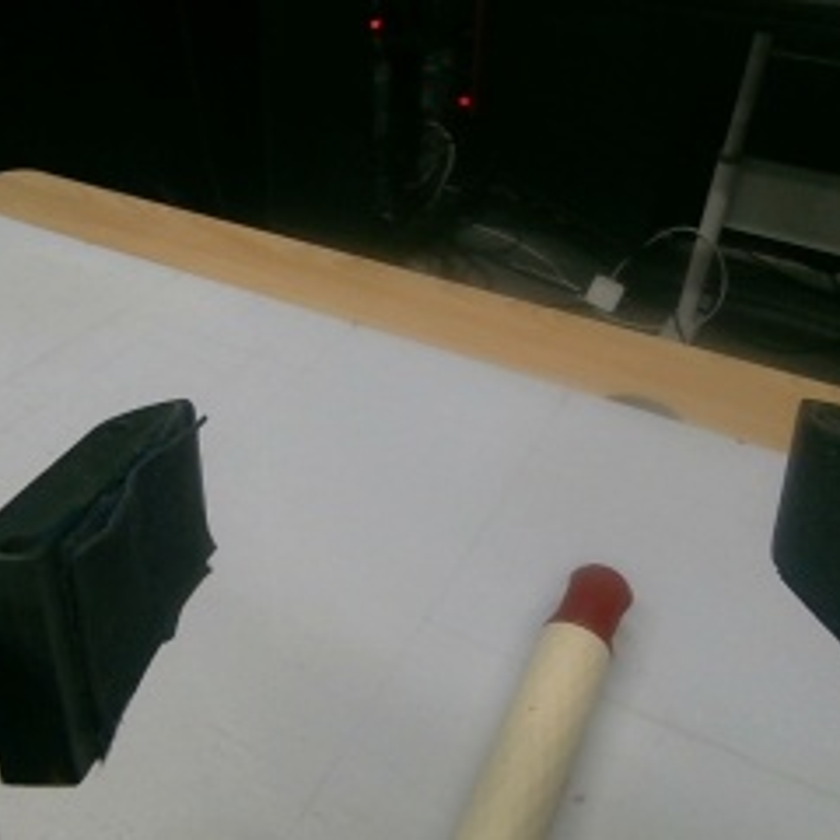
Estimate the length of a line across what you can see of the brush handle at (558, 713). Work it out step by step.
Real size ~ 2.2 cm
Edge pixels: (516, 695), (587, 726)
Size in the image = sqrt((587 - 516)**2 + (726 - 695)**2) = 77 px
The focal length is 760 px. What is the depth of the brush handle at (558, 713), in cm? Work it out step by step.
Depth = focal length * real size / size in the image = 760 * 2.2 / 77 = 21.7 cm
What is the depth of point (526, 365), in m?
0.41
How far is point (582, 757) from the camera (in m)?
0.22
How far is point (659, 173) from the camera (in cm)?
156.3
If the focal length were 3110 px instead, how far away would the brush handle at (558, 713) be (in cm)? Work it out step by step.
Depth = focal length * real size / size in the image = 3110 * 2.2 / 77 = 88.9 cm
